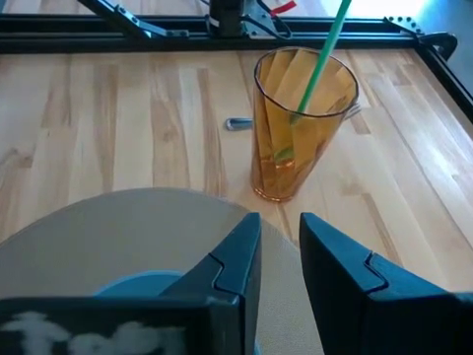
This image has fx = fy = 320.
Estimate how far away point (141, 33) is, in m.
0.482
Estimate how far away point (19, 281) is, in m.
0.296
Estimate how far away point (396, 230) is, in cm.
38.0
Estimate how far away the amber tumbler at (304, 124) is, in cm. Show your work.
True size ≈ 7.6 cm
Edge pixels: (253, 123), (339, 126)
Size in pixels = sqrt((339 - 253)^2 + (126 - 123)^2) = 86 px
Distance = focal length * true size / size in pixels = 320 * 7.6 / 86 = 28.3 cm
